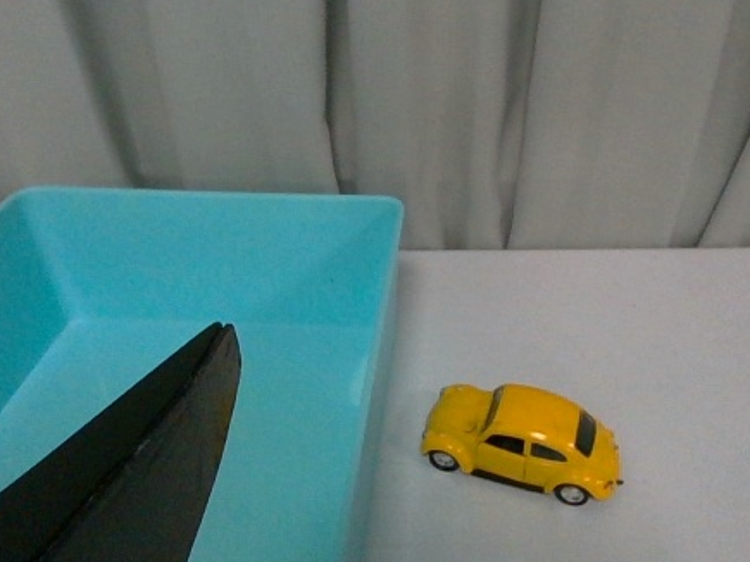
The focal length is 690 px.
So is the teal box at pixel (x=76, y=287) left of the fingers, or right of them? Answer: left
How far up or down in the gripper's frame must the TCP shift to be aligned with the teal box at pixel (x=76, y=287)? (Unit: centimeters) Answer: 22.1 cm down
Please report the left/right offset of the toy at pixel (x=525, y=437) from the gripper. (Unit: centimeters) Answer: 3.3 cm to the right
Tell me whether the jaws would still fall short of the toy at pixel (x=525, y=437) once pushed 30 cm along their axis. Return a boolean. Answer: false
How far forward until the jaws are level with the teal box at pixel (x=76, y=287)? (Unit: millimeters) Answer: 288 mm
